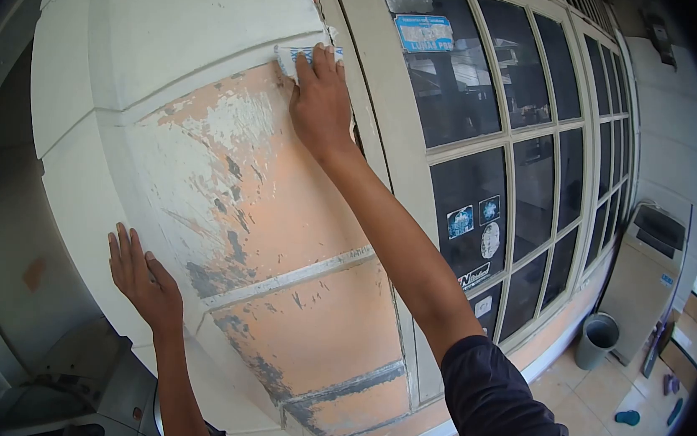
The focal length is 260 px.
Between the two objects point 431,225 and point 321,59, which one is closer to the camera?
point 321,59

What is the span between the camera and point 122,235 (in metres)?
0.223

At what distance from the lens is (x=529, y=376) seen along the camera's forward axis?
987 millimetres

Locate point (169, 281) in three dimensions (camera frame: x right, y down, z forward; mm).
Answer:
(-227, 80, 261)

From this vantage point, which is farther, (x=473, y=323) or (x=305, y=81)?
(x=305, y=81)

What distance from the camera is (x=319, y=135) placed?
0.925 feet

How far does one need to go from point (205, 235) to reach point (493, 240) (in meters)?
0.578

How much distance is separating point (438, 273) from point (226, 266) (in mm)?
298

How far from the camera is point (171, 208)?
307 millimetres

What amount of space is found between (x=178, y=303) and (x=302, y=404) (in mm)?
446

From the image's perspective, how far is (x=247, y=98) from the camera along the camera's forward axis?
29.5 centimetres

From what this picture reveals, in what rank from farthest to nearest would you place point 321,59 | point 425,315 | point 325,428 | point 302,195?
point 325,428 → point 302,195 → point 321,59 → point 425,315

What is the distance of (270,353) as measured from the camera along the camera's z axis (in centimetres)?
43.0

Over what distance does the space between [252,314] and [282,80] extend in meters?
0.367

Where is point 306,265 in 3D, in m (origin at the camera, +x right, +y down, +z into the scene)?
(-0.065, 0.074, 0.394)

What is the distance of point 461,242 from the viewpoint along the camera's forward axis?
50.5 centimetres

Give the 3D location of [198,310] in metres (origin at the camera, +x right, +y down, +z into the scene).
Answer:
(-0.241, 0.149, 0.345)

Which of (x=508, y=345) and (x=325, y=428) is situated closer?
(x=325, y=428)

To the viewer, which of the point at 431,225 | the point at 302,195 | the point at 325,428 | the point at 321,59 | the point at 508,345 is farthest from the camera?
the point at 508,345

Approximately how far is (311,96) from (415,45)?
23.6 cm

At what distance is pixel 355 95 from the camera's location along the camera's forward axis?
341 mm

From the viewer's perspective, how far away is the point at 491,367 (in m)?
0.183

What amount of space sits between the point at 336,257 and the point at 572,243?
3.148 feet
